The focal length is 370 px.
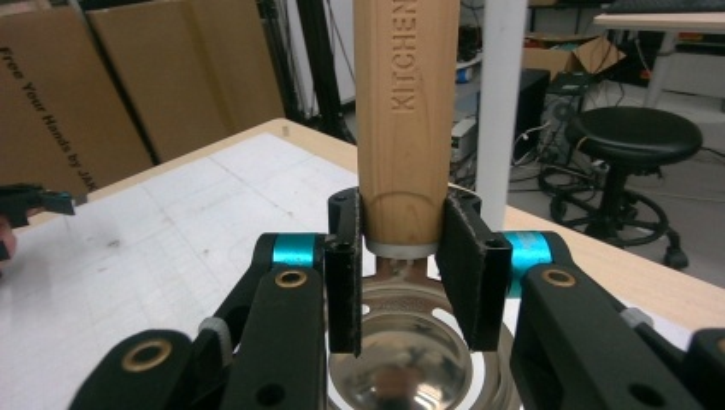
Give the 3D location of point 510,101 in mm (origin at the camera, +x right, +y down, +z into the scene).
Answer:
(79, -55, 196)

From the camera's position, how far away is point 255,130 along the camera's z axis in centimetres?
87.4

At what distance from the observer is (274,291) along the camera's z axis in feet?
0.213

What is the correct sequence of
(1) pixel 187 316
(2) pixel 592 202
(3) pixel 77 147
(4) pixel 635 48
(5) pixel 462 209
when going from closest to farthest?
(5) pixel 462 209, (1) pixel 187 316, (2) pixel 592 202, (3) pixel 77 147, (4) pixel 635 48

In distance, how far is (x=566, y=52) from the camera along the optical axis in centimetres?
229.6

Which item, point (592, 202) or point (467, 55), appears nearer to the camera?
point (592, 202)

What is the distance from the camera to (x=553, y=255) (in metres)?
0.080

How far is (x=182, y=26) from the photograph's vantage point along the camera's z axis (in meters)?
1.837

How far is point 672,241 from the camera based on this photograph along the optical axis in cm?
116.0

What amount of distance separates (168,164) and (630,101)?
8.261 feet

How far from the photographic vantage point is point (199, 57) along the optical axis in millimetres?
1932

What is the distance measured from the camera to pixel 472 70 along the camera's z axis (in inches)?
127.28

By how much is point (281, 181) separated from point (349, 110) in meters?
2.350

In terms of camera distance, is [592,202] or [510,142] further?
[592,202]

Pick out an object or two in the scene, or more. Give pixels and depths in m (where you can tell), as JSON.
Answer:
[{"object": "shiny metal bowl", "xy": [411, 363]}, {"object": "wooden handle", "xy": [402, 110], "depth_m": 0.092}]

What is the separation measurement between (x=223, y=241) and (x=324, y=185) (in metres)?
0.173

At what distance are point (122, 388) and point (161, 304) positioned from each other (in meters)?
0.420

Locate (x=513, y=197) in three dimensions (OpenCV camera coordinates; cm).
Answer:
(67.5, -3.8, 163.9)
